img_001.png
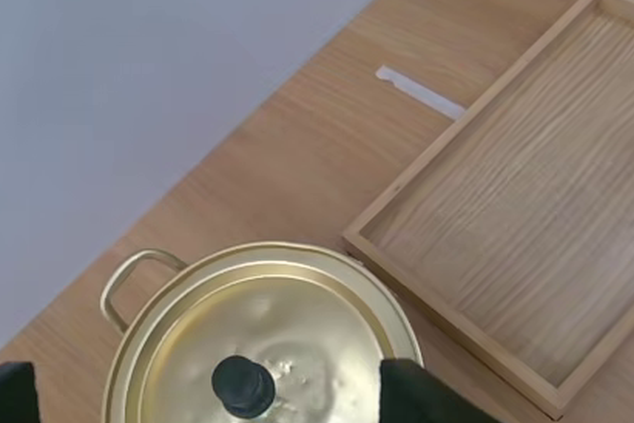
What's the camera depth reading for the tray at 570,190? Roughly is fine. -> About 37 centimeters
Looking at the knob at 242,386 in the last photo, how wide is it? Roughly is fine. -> About 3 centimeters
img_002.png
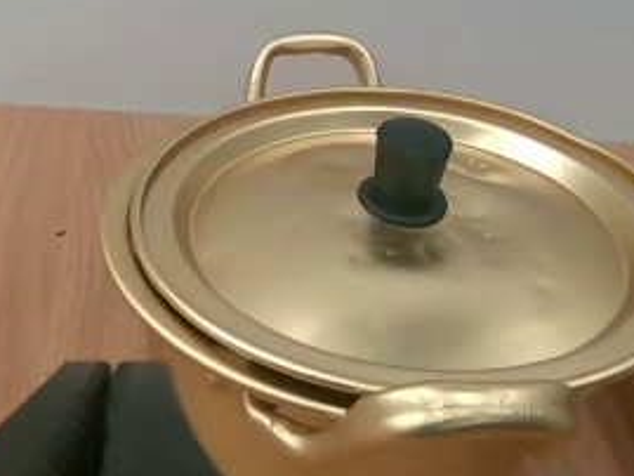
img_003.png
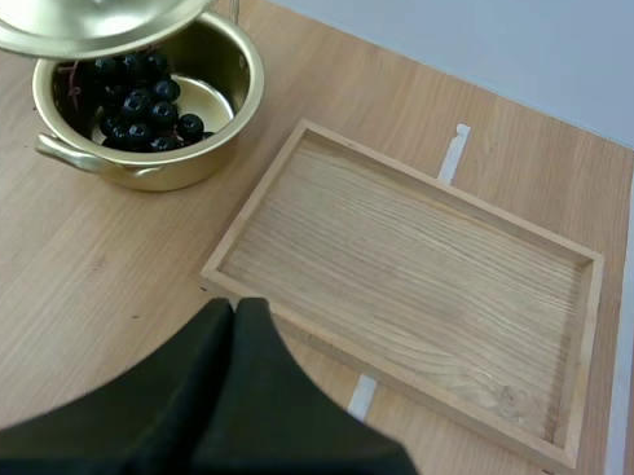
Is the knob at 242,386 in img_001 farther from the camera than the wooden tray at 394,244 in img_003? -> No
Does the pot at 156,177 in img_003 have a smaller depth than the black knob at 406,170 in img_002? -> No
